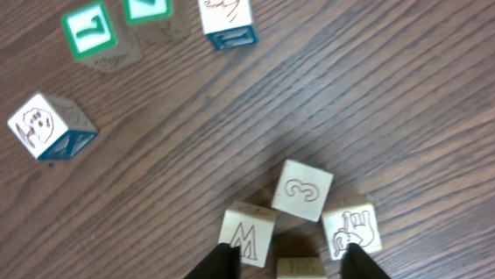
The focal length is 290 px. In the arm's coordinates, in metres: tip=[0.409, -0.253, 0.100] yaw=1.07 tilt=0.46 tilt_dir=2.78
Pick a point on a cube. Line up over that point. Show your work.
Cube: at (53, 128)
Spot straight below the gripper: (287, 215)
Gap right in the picture ~ -0.146 m
Gap up in the picture ~ 0.051 m
Picture right, in the arm's axes = (cos(yaw), sin(yaw)) = (cos(1.07), sin(1.07)) = (0.480, 0.877)
Picture up, in the arm's axes = (-sin(yaw), cos(yaw)) = (-0.877, 0.480)
Move = gap right * picture right + gap up * picture up = -0.146 * (0.480, 0.877) + 0.051 * (-0.877, 0.480) = (-0.115, -0.104) m
New position = tip + move = (0.409, -0.253) + (-0.115, -0.104) = (0.294, -0.357) m
Length of the move = sqrt((-0.115)**2 + (-0.104)**2) = 0.155 m
Lined up before the move (within 0.02 m)? 0.155 >= 0.02, so no
